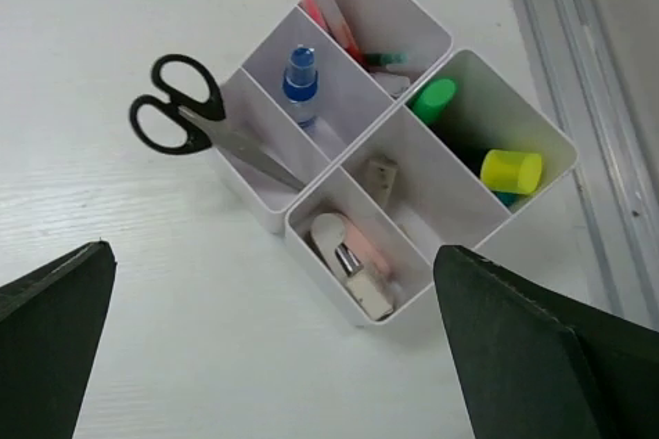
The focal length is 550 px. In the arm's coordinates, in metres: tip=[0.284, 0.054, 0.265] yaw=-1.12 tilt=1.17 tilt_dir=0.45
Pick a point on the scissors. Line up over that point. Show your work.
Scissors: pixel (202, 119)
Going straight down, the gripper lands at: (274, 319)
Offset right in the picture: about -0.047 m
Offset up in the picture: about 0.124 m
Picture right, in the arm's axes = (cos(yaw), sin(yaw)) = (cos(-1.12), sin(-1.12)) = (0.436, -0.900)
Picture up, in the arm's axes = (-sin(yaw), cos(yaw)) = (0.900, 0.436)
Move = offset right * picture right + offset up * picture up = -0.047 * (0.436, -0.900) + 0.124 * (0.900, 0.436) = (0.091, 0.096) m
Target = tip + move = (0.284, 0.054) + (0.091, 0.096) = (0.375, 0.150) m
Length of the move = sqrt(0.091^2 + 0.096^2) = 0.132 m
Lined up before moving (within 0.02 m)? 0.132 >= 0.02, so no
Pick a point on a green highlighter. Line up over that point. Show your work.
Green highlighter: pixel (436, 94)
Going straight down, the gripper lands at: (274, 319)
Offset right in the picture: about 0.097 m
Offset up in the picture: about 0.122 m
Picture right, in the arm's axes = (cos(yaw), sin(yaw)) = (cos(-1.12), sin(-1.12)) = (0.436, -0.900)
Picture up, in the arm's axes = (-sin(yaw), cos(yaw)) = (0.900, 0.436)
Move = offset right * picture right + offset up * picture up = 0.097 * (0.436, -0.900) + 0.122 * (0.900, 0.436) = (0.152, -0.034) m
Target = tip + move = (0.284, 0.054) + (0.152, -0.034) = (0.436, 0.020) m
Length of the move = sqrt(0.152^2 + (-0.034)^2) = 0.156 m
Lined up before moving (within 0.02 m)? 0.156 >= 0.02, so no
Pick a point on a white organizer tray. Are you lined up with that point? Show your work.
White organizer tray: pixel (439, 205)
Going straight down, the gripper lands at: (274, 319)
Offset right in the picture: about 0.116 m
Offset up in the picture: about 0.075 m
Picture right, in the arm's axes = (cos(yaw), sin(yaw)) = (cos(-1.12), sin(-1.12)) = (0.436, -0.900)
Picture up, in the arm's axes = (-sin(yaw), cos(yaw)) = (0.900, 0.436)
Move = offset right * picture right + offset up * picture up = 0.116 * (0.436, -0.900) + 0.075 * (0.900, 0.436) = (0.118, -0.072) m
Target = tip + move = (0.284, 0.054) + (0.118, -0.072) = (0.402, -0.018) m
Length of the move = sqrt(0.118^2 + (-0.072)^2) = 0.138 m
Lined up (within 0.02 m)? 0.138 >= 0.02, so no
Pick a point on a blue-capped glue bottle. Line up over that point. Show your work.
Blue-capped glue bottle: pixel (301, 76)
Going straight down, the gripper lands at: (274, 319)
Offset right in the picture: about 0.017 m
Offset up in the picture: about 0.133 m
Picture right, in the arm's axes = (cos(yaw), sin(yaw)) = (cos(-1.12), sin(-1.12)) = (0.436, -0.900)
Picture up, in the arm's axes = (-sin(yaw), cos(yaw)) = (0.900, 0.436)
Move = offset right * picture right + offset up * picture up = 0.017 * (0.436, -0.900) + 0.133 * (0.900, 0.436) = (0.127, 0.043) m
Target = tip + move = (0.284, 0.054) + (0.127, 0.043) = (0.411, 0.097) m
Length of the move = sqrt(0.127^2 + 0.043^2) = 0.134 m
Lined up before moving (within 0.02 m)? 0.134 >= 0.02, so no
